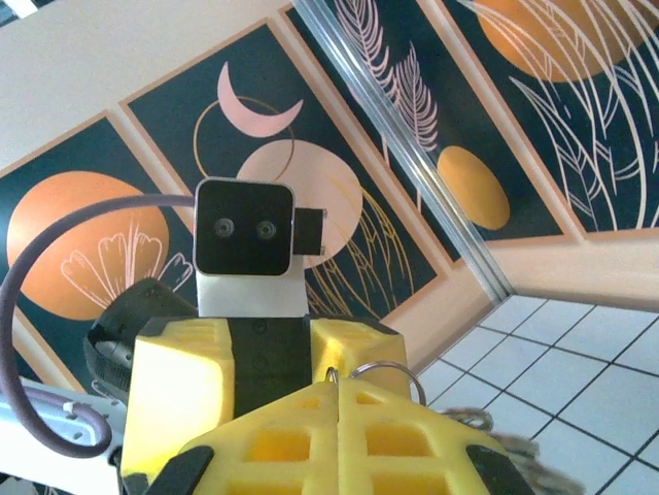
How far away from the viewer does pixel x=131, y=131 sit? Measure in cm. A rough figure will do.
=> That's 73 centimeters.
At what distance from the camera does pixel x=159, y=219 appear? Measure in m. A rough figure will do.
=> Estimated at 0.74 meters.
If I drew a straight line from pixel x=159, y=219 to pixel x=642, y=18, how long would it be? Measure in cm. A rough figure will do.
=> 72 centimeters
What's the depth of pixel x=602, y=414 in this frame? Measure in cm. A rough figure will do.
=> Looks like 44 centimeters.
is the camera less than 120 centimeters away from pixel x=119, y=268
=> Yes
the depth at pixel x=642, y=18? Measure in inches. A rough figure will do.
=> I'd say 14 inches.
